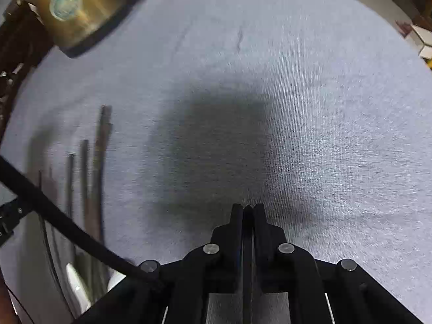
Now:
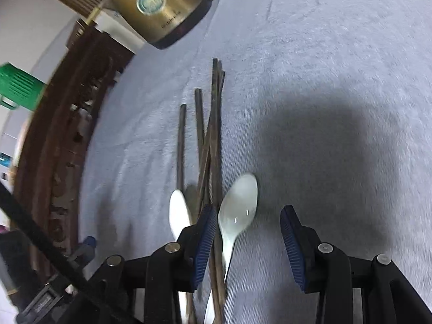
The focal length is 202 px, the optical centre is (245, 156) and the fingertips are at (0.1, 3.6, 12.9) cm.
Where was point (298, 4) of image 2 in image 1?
[215, 42]
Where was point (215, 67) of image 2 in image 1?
[101, 121]
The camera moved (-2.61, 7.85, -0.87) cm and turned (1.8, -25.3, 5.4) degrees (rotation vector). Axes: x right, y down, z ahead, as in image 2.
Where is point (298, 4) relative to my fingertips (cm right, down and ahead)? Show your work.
In image 1: (215, 42)
Lens distortion: too large to triangulate
Depth ≈ 19.0 cm
Right of the camera ≈ 6.6 cm
Down from the camera ≈ -18.9 cm
Offset = (right, down, depth) - fingertips = (6.6, -18.9, 19.0) - (0.1, 3.6, 12.9) = (6.5, -22.5, 6.1) cm
Between the fingers? no
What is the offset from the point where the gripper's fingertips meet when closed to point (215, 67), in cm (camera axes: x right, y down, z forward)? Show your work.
In image 1: (101, 121)
Lens distortion: large, but it has little effect on this depth
Corrected for the turn = (101, 121) rotated by (-1.8, 25.3, -5.4) degrees = (207, 141)
Disparity in y = 141 - 67 = 74 px
Pixels from centre = 141 - 156 = -15 px
Depth = (focal length · move down - pixels from centre · move ahead) / disparity = (202 · 7.85 - (-15) · (-0.87)) / 74 = (1585.7 - 13.05) / 74 = 1572.65 / 74 = 21.3 cm
Right of the camera ≈ -3.4 cm
Down from the camera ≈ -10.2 cm
Offset = (right, down, depth) - fingertips = (-3.4, -10.2, 21.3) - (0.1, 3.6, 12.9) = (-3.5, -13.8, 8.4) cm
Between the fingers? no
